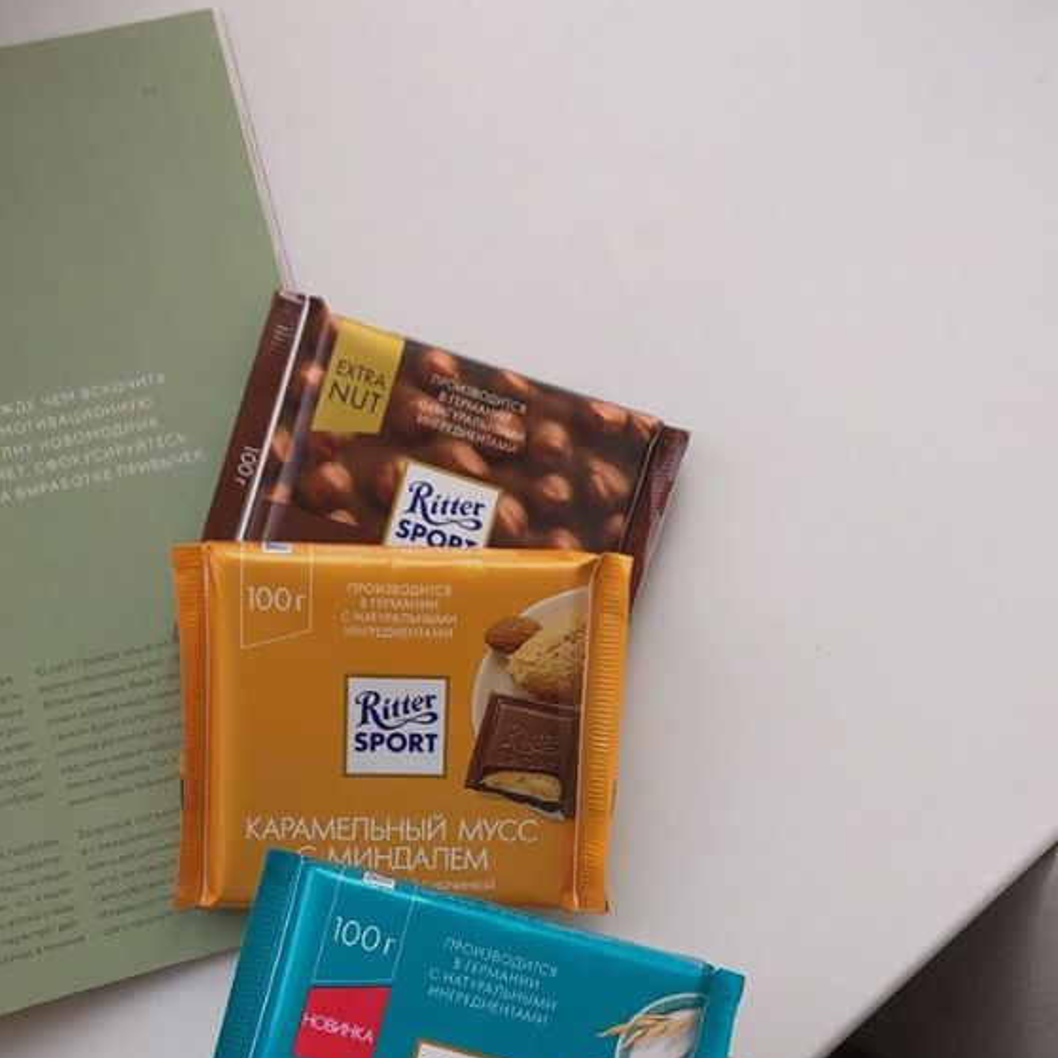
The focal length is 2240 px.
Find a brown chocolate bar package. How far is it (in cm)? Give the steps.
Pixel: (428, 449)
Opposite edges: (239, 419), (669, 483)
Apparent size = sqrt((669 - 239)^2 + (483 - 419)^2) = 435 px
Actual size ≈ 11.4 cm
Distance from the camera = focal length * actual size / apparent size = 2240 * 11.4 / 435 = 58.7 cm
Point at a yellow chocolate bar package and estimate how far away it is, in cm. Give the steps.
Pixel: (402, 714)
Opposite edges: (182, 705), (617, 727)
Apparent size = sqrt((617 - 182)^2 + (727 - 705)^2) = 436 px
Actual size ≈ 11.3 cm
Distance from the camera = focal length * actual size / apparent size = 2240 * 11.3 / 436 = 58.1 cm
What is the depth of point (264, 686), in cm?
57.9
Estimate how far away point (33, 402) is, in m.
0.583
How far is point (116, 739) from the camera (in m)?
0.590
